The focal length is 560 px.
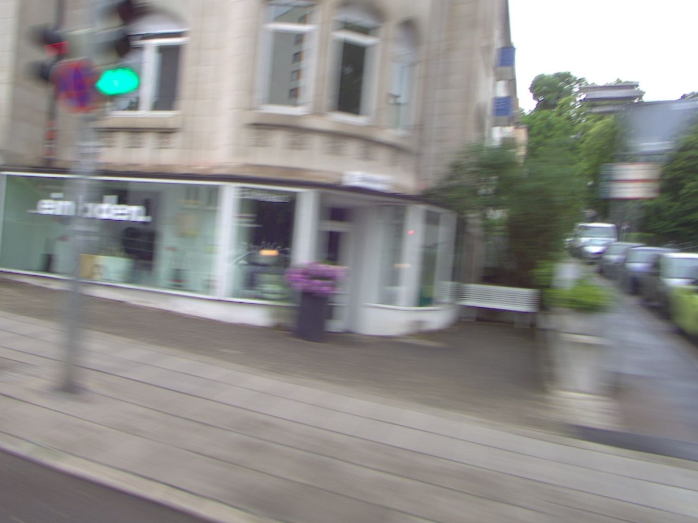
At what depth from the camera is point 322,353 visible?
7830 mm

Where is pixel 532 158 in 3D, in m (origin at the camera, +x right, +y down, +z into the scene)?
(3.58, -1.96, 11.52)

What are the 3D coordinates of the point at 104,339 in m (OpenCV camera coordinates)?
(-3.05, 0.93, 6.66)

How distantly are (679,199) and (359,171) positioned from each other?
49983 millimetres

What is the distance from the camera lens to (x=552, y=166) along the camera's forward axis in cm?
1181

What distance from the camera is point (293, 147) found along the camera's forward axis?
9661 millimetres

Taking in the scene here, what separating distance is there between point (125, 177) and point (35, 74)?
6956 millimetres

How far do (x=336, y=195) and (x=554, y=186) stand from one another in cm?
460

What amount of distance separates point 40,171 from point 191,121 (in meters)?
3.56

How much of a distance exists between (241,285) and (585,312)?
17.6ft

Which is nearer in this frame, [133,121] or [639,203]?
[639,203]

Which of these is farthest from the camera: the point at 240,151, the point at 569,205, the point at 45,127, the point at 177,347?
the point at 569,205

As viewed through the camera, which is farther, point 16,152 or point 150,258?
point 150,258

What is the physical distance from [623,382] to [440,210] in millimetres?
4138

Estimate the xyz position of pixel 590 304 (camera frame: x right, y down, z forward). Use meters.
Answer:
(2.92, 0.51, 7.23)

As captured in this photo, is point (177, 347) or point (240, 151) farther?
point (240, 151)

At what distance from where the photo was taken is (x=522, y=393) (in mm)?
6957

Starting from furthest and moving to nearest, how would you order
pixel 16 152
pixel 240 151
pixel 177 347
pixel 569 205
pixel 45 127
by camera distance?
1. pixel 569 205
2. pixel 45 127
3. pixel 16 152
4. pixel 240 151
5. pixel 177 347

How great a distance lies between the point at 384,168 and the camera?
10.4 metres

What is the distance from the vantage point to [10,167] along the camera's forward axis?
1029 centimetres

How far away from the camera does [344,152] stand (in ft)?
32.6

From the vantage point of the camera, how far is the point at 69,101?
4.04 m

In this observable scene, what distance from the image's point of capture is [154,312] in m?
9.18
